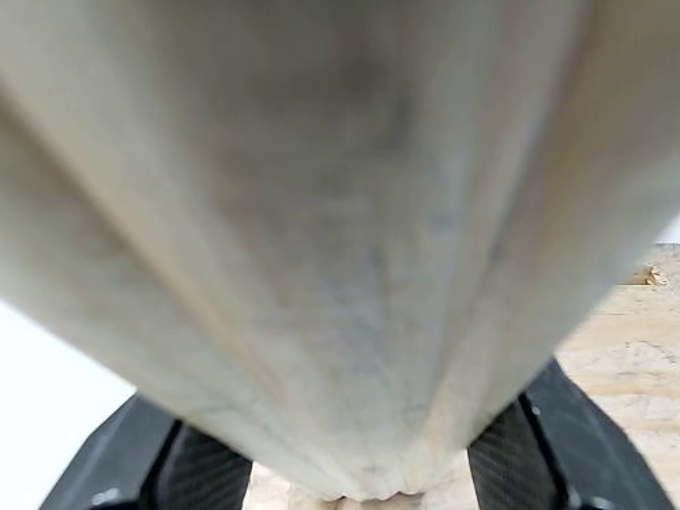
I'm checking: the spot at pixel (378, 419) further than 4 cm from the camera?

Yes.

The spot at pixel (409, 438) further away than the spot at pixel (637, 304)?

No.

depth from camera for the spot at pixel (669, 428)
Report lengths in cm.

11.3 cm.

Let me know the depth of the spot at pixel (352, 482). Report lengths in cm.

8.0 cm.

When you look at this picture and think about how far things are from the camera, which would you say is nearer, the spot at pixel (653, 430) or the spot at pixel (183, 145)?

The spot at pixel (183, 145).

